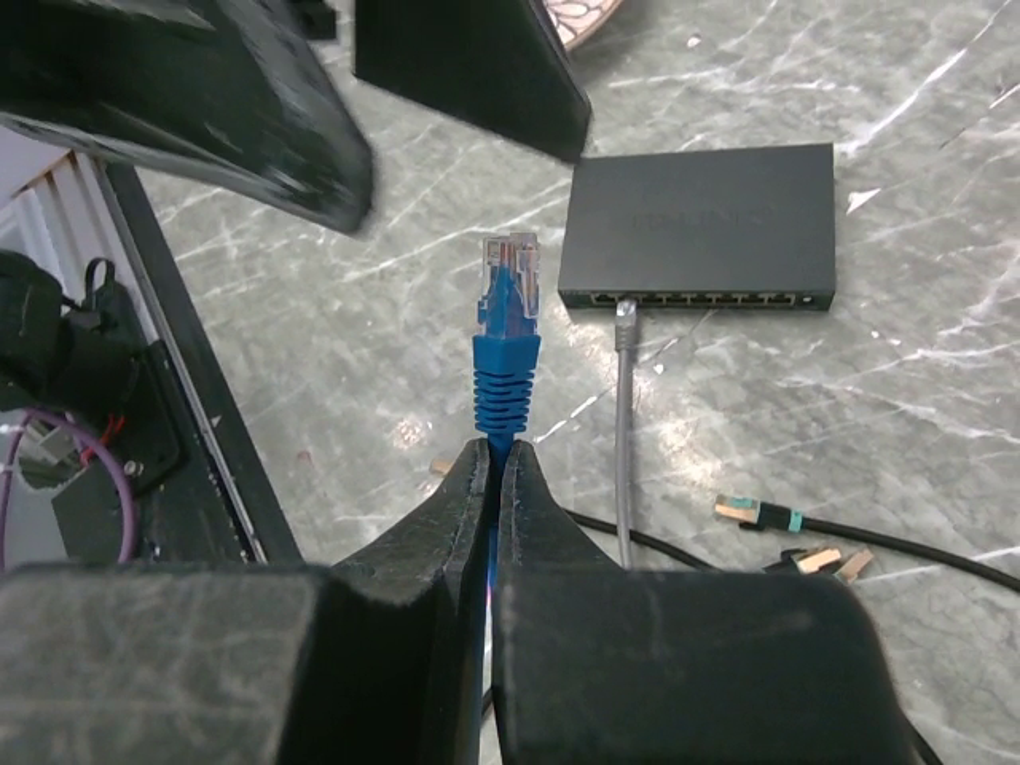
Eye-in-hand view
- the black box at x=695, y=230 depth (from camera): 37.6 cm
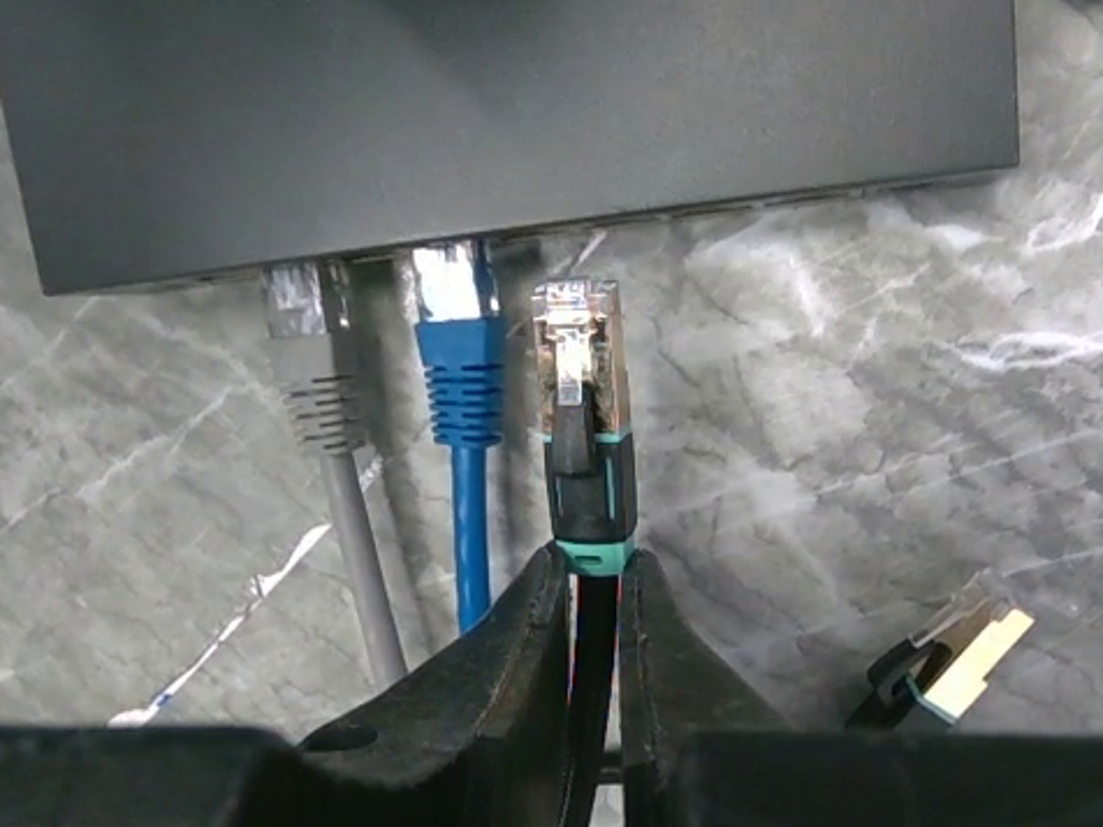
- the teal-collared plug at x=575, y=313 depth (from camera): 12.6 cm
